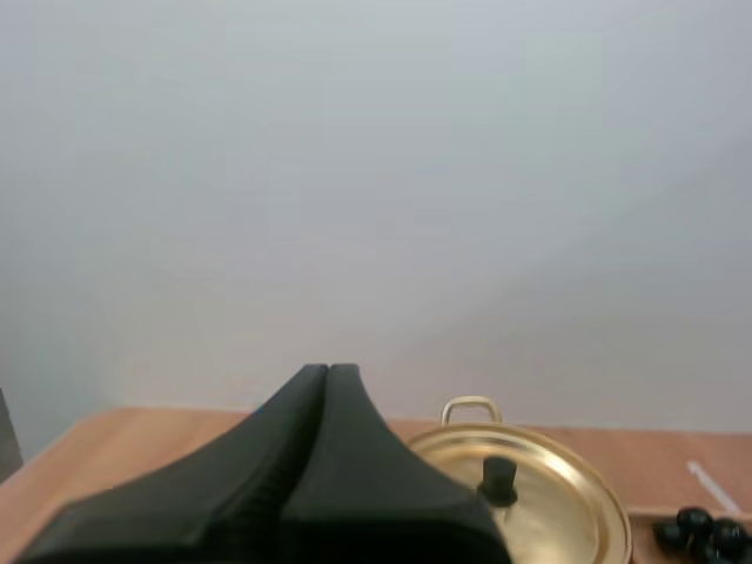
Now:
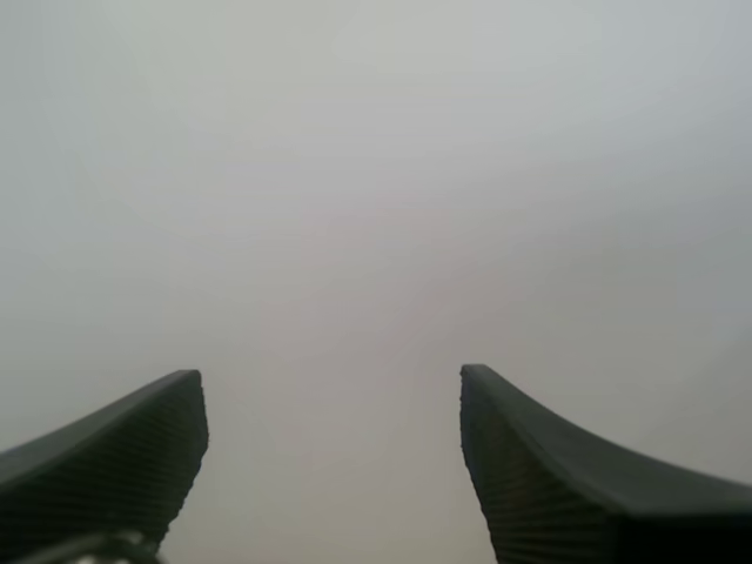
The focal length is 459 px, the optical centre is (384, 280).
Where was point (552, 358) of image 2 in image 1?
[588, 81]
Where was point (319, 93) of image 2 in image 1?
out of view
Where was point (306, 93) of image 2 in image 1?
out of view
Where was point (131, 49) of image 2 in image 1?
out of view
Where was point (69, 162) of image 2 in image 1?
out of view
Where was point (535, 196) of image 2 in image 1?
out of view
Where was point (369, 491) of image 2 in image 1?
[372, 186]
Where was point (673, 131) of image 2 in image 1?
out of view
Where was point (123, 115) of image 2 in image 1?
out of view
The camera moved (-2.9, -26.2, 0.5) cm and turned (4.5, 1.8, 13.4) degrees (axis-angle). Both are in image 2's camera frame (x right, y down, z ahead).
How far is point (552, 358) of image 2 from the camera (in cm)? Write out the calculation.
Same point in image 1: (588, 81)
Lens distortion: small
Without the rotation = (588, 81) rotated by (-4.5, -1.8, -13.4) degrees = (520, 86)
Shift in y = 86 - 358 = -272 px
Pixels from centre = 86 - 280 = -194 px
Depth = (focal length · move down - pixels from centre · move ahead) / shift = (459 · (-26.2) - (-194) · 0.5) / (-272) = (-12025.8 - (-97)) / (-272) = -11928.8 / (-272) = 43.9 cm
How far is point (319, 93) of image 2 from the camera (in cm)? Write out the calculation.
Same point in image 1: out of view, so can't triangulate
Estimated depth ≈ 37.1 cm
